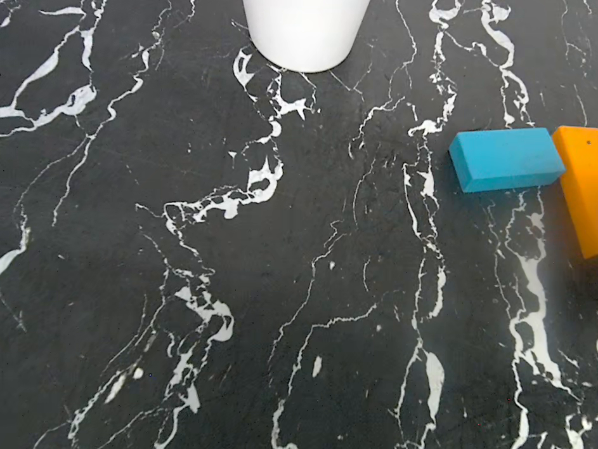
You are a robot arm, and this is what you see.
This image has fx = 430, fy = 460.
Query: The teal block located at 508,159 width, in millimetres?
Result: About 33mm.
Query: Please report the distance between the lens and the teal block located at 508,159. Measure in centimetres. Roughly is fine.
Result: About 24cm.
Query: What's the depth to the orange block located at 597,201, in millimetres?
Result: About 239mm.
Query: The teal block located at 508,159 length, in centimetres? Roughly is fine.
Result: About 6cm.
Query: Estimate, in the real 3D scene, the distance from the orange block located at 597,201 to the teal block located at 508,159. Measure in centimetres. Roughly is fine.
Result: About 5cm.
